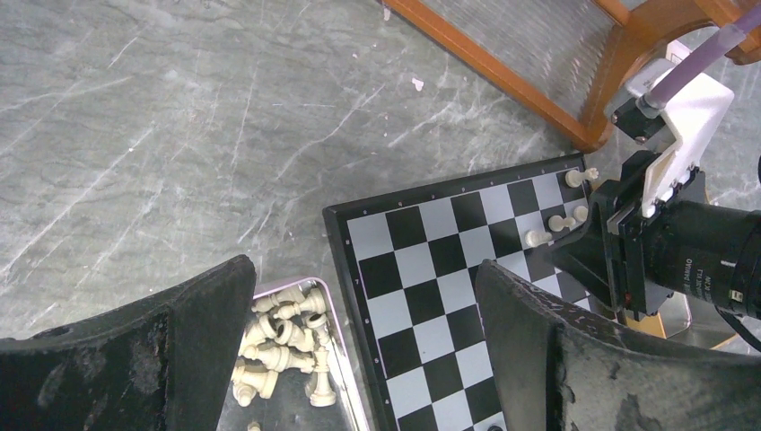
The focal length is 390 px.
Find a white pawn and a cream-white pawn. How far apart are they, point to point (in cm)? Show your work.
White pawn: pixel (574, 177), depth ≈ 38.3 cm
Cream-white pawn: pixel (294, 337), depth ≈ 28.1 cm
Difference in the image plane ≈ 28.5 cm
Depth difference = 38.3 - 28.1 = 10.2 cm
Distance = √(difference in the image plane² + depth difference²) = √(28.5² + 10.2²) = 30.3 cm
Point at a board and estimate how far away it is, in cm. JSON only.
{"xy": [413, 237], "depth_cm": 32.3}
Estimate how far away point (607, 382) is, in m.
0.063
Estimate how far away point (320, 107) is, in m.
0.325
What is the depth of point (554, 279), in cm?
37.1
